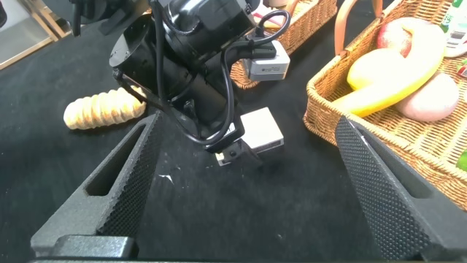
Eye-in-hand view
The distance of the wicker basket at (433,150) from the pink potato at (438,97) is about 2.6 inches.
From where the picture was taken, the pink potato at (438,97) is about 11.5 inches away.
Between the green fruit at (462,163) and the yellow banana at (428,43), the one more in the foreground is the green fruit.
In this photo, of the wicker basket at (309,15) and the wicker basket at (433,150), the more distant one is the wicker basket at (309,15).
